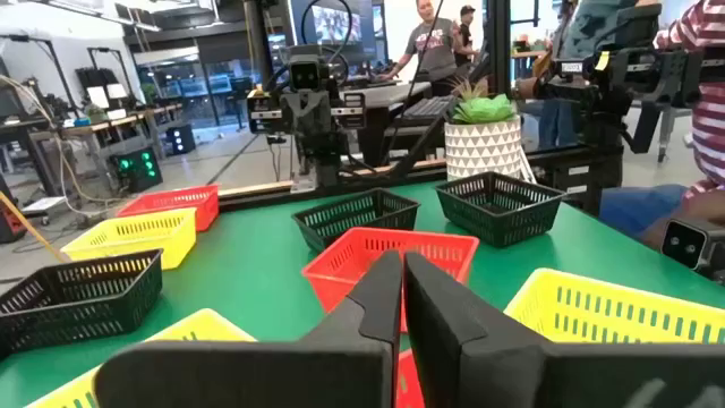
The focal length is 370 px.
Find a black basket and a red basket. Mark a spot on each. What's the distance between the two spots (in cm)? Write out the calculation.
Black basket: at (522, 215), depth ~ 45.5 cm
Red basket: at (360, 245), depth ~ 44.1 cm
Offset across the image ~ 20.4 cm
Depth offset = 45.5 - 44.1 = 1.4 cm
Straight-line distance = sqrt(offset across the image**2 + depth offset**2) = sqrt(20.4**2 + 1.4**2) = 20.4 cm
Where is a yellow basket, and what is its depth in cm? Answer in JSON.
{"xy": [147, 226], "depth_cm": 59.4}
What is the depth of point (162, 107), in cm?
485.1
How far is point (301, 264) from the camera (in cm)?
49.4
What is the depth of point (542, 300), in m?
0.304
